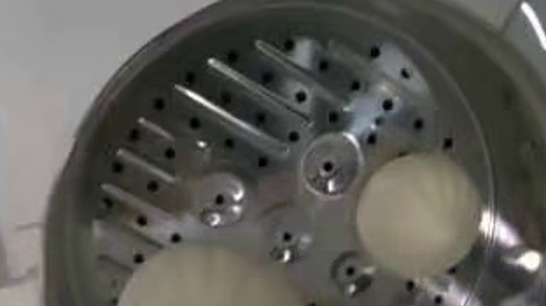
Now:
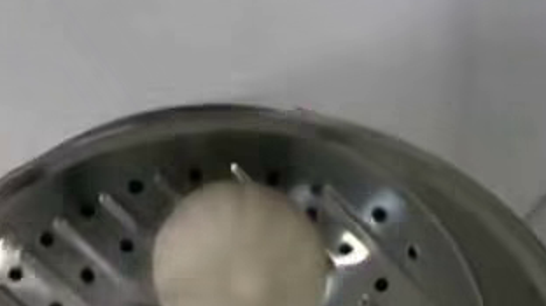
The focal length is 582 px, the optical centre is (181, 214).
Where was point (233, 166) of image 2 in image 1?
[257, 43]
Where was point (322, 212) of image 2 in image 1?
[331, 61]
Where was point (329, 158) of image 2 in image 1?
[327, 17]
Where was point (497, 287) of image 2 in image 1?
[474, 81]
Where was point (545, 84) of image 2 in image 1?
out of view
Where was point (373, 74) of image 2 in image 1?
out of view
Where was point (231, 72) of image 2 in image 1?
out of view
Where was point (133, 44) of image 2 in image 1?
out of view
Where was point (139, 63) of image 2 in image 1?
out of view
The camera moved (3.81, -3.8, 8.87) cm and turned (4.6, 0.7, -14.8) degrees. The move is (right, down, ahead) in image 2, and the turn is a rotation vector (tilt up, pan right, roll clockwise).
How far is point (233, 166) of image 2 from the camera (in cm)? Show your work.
Match in image 1: (257, 43)
Lens distortion: small
Without the rotation = (257, 43) rotated by (-4.6, -0.7, 14.8) degrees = (283, 116)
Shift in x = 283 - 233 = 50 px
Pixels from centre = 283 - 181 = 102 px
Depth = (focal length · move right - pixels from centre · move ahead) / shift = (582 · 3.81 - 102 · 8.87) / 50 = (2217.42 - 904.74) / 50 = 1312.68 / 50 = 26.3 cm
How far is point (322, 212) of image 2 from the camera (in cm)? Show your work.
Match in image 1: (331, 61)
Lens distortion: small
Without the rotation = (331, 61) rotated by (-4.6, -0.7, 14.8) degrees = (349, 151)
Shift in y = 151 - 212 = -61 px
Pixels from centre = 151 - 214 = -63 px
Depth = (focal length · move down - pixels from centre · move ahead) / shift = (582 · (-3.8) - (-63) · 8.87) / (-61) = (-2211.6 - (-558.81)) / (-61) = -1652.79 / (-61) = 27.1 cm
